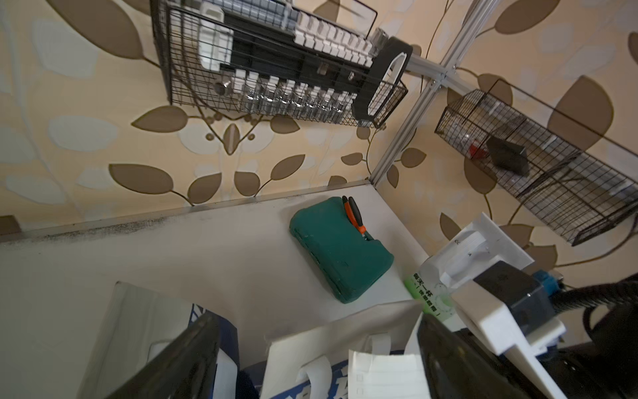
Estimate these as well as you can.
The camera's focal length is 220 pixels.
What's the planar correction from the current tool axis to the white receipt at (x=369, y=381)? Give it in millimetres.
Right 38 millimetres / down 104 millimetres.
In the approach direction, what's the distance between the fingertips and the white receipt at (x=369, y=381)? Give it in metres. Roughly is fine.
Approx. 0.03 metres.
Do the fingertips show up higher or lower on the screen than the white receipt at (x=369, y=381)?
Higher.
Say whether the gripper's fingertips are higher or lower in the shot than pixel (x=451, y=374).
Higher.
